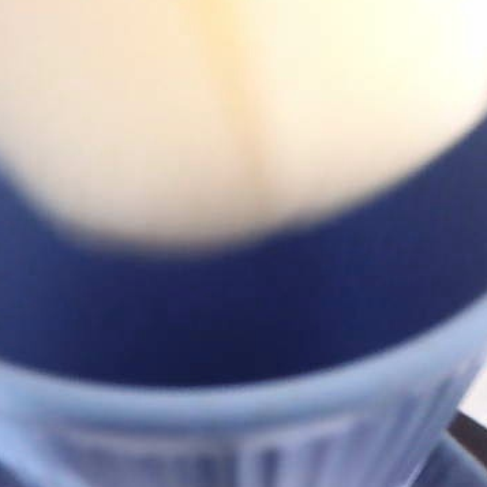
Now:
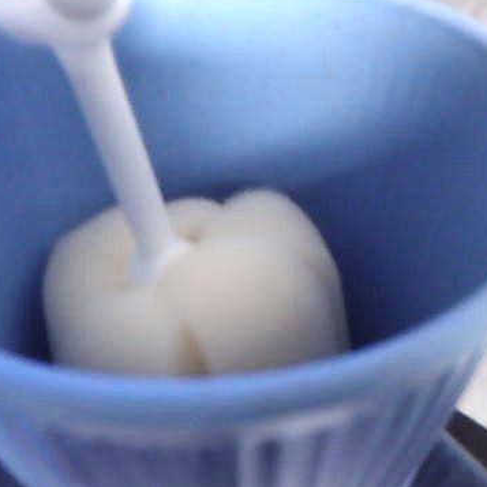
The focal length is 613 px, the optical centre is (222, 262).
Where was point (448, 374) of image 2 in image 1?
on the gripper
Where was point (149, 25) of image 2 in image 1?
out of view
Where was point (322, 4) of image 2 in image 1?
out of view
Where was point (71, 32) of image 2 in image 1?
out of view
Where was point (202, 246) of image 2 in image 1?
out of view
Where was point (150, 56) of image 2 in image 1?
out of view
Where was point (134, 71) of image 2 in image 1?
out of view
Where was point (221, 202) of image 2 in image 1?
out of view
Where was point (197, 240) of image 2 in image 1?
out of view
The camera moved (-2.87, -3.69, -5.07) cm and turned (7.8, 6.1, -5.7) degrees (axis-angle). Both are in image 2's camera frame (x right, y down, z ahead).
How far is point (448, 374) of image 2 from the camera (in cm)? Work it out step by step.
In image 1: it moves with the camera, so can't triangulate
Depth by eye ≈ 5.7 cm
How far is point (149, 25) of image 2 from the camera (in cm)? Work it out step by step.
In image 1: out of view, so can't triangulate
Depth by eye ≈ 10.2 cm
